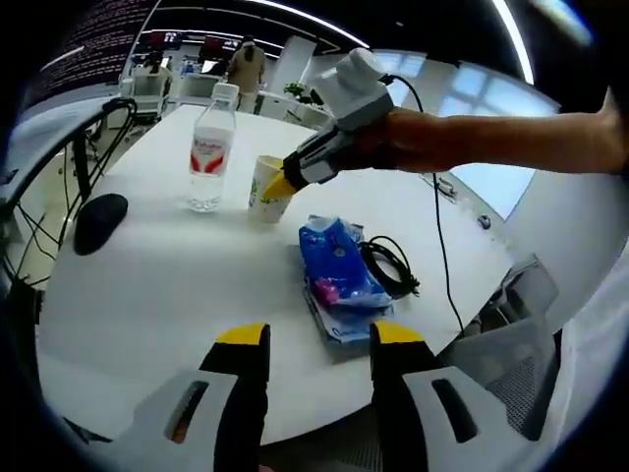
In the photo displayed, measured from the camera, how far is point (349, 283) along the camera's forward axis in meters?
0.224

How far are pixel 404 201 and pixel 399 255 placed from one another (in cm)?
37.9

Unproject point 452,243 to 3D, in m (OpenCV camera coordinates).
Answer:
(0.442, 0.029, 0.598)

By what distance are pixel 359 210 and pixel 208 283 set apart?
0.359 m

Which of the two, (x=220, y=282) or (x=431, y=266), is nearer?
(x=220, y=282)

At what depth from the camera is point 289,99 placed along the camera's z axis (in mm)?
2730

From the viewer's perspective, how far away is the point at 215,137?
199mm

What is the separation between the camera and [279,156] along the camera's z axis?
1.773 feet

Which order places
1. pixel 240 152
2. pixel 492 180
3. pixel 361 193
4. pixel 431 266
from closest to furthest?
1. pixel 431 266
2. pixel 240 152
3. pixel 361 193
4. pixel 492 180

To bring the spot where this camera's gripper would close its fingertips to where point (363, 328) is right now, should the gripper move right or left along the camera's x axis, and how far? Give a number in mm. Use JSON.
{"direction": "right", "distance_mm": 49}

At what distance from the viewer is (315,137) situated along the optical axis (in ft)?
0.758

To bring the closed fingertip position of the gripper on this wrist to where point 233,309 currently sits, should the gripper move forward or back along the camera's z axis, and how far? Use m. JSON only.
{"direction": "forward", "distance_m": 0.056}

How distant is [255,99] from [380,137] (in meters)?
2.801

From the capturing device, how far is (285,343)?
17.6 cm

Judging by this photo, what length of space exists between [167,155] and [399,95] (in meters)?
3.726

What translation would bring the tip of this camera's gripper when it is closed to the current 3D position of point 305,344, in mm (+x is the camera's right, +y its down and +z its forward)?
(-13, 57, 59)

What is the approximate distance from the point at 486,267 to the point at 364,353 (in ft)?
2.292

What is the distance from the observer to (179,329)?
0.451 ft

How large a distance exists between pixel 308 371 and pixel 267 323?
0.201 ft

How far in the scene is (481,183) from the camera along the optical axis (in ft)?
6.365

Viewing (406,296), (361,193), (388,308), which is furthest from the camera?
(361,193)

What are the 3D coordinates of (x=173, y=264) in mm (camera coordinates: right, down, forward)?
(-160, 32, 183)

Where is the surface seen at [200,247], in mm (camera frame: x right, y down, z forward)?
(-143, 15, 216)

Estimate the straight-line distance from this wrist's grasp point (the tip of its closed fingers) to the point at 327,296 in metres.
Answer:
0.080

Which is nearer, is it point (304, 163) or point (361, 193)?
point (304, 163)

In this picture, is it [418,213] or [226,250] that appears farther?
[418,213]

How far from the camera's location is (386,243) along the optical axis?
404mm
